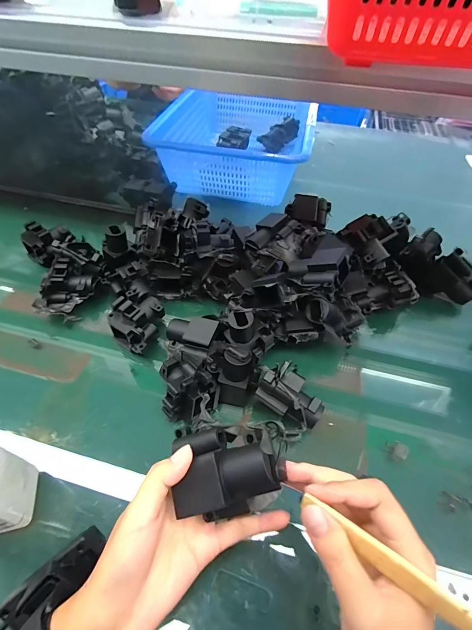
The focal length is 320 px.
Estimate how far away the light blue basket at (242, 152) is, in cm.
71.2
